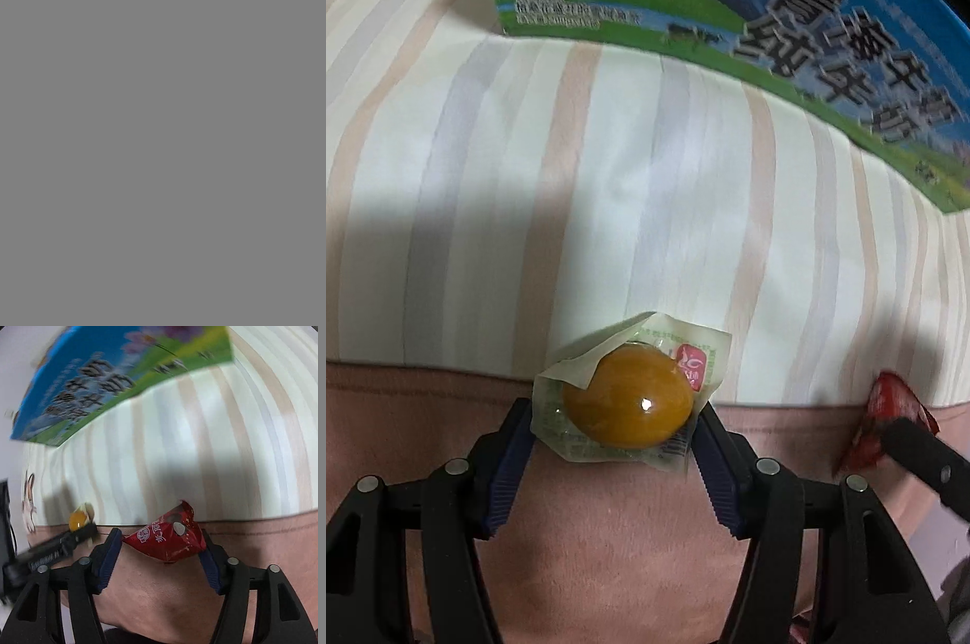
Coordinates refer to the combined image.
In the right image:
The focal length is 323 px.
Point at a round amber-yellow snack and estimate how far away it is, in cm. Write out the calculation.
Location: (628, 399)
Opposite edges: (583, 434), (680, 368)
Apparent size = sqrt((680 - 583)^2 + (434 - 368)^2) = 117 px
Physical size: about 3.7 cm
Distance from the camera = focal length * physical size / apparent size = 323 * 3.7 / 117 = 10.2 cm
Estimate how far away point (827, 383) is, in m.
0.13
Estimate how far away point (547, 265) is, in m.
0.11
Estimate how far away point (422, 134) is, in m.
0.10
